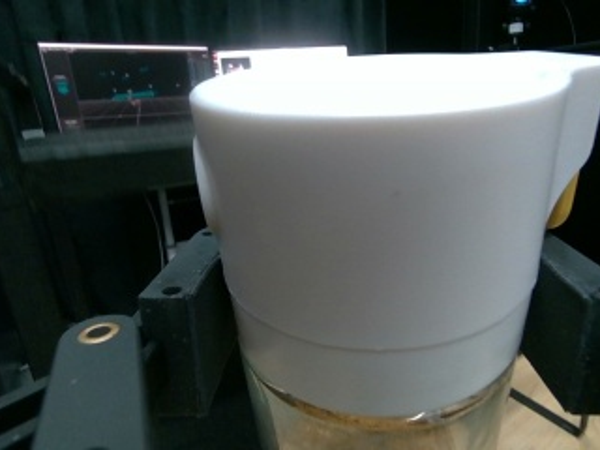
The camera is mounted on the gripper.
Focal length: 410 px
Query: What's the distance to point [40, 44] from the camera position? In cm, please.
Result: 161.7 cm
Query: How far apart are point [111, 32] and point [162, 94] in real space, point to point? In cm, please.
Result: 55.1 cm
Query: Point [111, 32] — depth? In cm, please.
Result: 215.2 cm
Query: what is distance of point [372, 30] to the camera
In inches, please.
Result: 99.3 in
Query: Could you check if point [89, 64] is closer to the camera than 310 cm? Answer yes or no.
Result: yes
